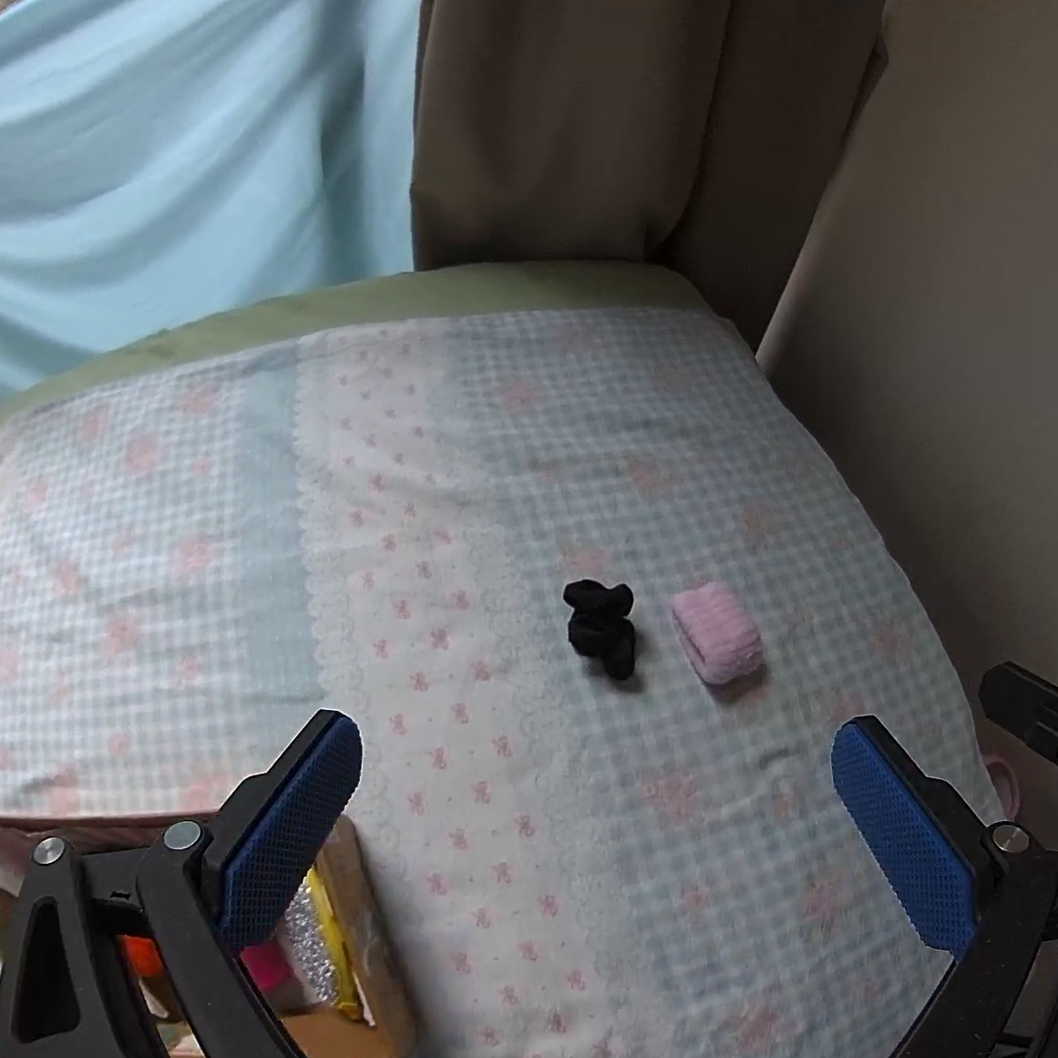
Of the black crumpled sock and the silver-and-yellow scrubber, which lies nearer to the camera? the silver-and-yellow scrubber
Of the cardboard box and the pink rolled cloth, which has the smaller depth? the cardboard box
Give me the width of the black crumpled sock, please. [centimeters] 5.2 cm
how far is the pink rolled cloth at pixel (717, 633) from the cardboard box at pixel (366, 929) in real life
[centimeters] 32.6 cm
